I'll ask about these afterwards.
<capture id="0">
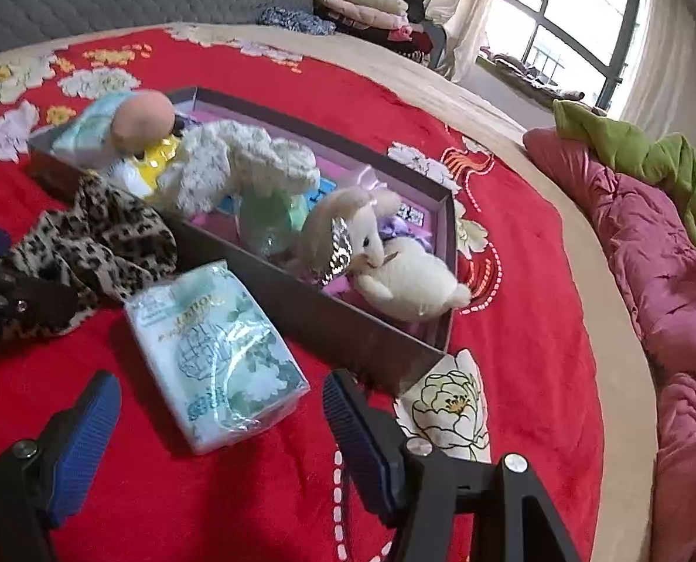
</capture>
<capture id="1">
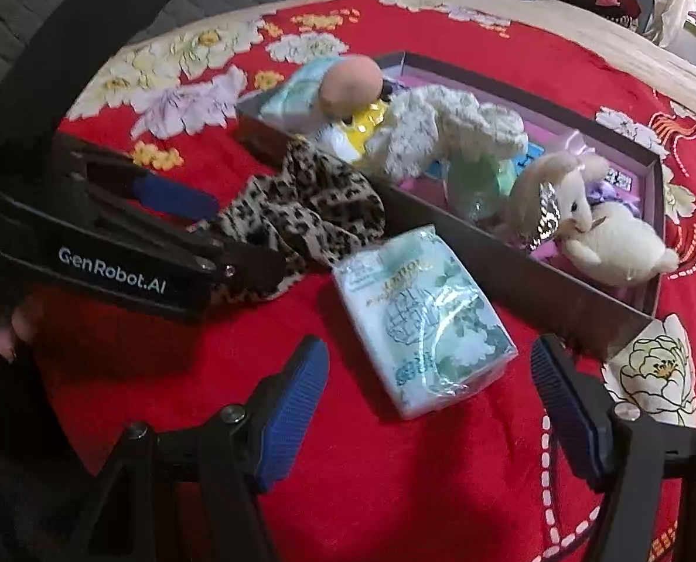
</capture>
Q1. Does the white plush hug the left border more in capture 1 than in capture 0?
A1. no

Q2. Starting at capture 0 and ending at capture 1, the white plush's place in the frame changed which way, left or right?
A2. right

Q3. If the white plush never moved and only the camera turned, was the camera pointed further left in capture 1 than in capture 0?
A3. yes

